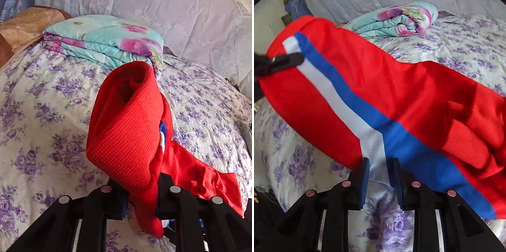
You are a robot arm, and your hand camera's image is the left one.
Need depth of the surface at (173, 207) from the camera. Use millimetres.
=> 64 mm
How far away does the bed at (29, 121) sit from the point where this was shot in millimetres?
=> 204 mm
For the log: distance between the bed at (29, 121) and the pillows at (185, 16) in millimetres?
=> 816 mm
How far does the folded quilt at (105, 41) lie from the point of view of this shot in millimetres?
=> 358 mm
